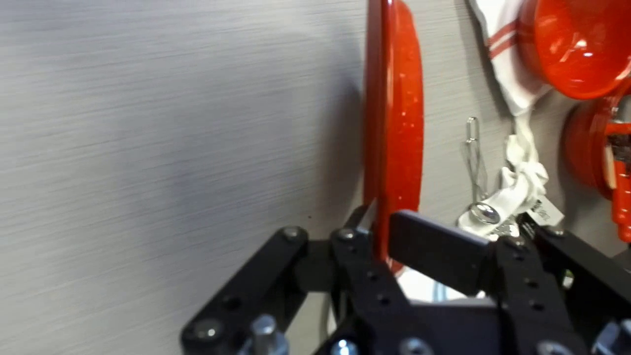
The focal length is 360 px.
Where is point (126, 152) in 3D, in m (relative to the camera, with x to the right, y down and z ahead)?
(-0.148, -0.020, 0.286)

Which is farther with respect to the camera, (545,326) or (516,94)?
(516,94)

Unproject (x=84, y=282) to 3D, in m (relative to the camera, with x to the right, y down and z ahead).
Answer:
(-0.183, 0.083, 0.287)

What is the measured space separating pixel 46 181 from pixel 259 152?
16.1 centimetres

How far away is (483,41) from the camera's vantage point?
0.410m

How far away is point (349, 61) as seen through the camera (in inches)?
13.79

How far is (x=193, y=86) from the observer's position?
29.8 centimetres

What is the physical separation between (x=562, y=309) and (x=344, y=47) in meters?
0.306

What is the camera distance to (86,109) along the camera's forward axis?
271 mm

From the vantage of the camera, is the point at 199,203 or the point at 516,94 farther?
the point at 516,94

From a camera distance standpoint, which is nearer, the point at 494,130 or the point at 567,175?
the point at 494,130

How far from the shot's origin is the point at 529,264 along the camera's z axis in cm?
10.8

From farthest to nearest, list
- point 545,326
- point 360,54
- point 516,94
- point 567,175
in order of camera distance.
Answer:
point 567,175 → point 516,94 → point 360,54 → point 545,326

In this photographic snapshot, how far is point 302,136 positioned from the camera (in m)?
0.341

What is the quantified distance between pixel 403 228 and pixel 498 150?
355mm

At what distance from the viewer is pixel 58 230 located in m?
0.275

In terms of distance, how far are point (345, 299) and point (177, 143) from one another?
0.785 feet

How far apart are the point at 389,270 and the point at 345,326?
21 millimetres

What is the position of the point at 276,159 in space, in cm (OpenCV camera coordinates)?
(-3.6, -1.7, 33.4)

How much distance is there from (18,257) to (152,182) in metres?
0.106

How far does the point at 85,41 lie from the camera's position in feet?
0.870

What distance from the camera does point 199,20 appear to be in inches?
11.54

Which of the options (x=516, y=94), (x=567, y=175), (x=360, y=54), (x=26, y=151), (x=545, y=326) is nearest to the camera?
(x=545, y=326)
